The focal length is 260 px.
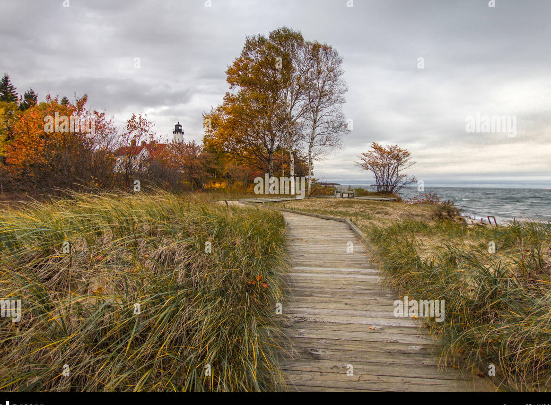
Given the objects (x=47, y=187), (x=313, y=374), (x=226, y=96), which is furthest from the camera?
(x=226, y=96)

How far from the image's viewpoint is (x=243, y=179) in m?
26.8

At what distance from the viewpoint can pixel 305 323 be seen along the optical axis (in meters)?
3.43

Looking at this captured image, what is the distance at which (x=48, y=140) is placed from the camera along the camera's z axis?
9.05 meters

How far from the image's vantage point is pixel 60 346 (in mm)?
2155

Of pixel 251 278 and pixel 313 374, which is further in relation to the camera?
pixel 251 278

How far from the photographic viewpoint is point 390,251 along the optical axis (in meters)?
5.21

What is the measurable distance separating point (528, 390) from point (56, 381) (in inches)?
153

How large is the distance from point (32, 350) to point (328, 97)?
69.5ft

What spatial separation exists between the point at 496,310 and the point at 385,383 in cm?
146

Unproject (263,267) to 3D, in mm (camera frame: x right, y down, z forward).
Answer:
(-194, 1089, 4366)

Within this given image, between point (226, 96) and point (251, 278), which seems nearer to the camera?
point (251, 278)

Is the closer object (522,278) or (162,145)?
(522,278)

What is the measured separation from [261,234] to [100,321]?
346 cm

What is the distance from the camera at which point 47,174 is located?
7.87m

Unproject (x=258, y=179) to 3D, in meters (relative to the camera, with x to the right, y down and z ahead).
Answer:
(-1.68, -2.27, 26.43)

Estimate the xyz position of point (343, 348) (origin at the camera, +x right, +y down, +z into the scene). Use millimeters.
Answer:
(771, 1667, 2922)

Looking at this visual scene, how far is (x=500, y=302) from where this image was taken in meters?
2.85

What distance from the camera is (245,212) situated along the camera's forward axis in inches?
313

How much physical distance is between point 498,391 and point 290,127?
772 inches

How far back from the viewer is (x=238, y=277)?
3564 mm

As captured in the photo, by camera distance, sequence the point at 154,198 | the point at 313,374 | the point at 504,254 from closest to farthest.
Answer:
the point at 313,374, the point at 504,254, the point at 154,198

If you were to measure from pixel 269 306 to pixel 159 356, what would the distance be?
71.0 inches
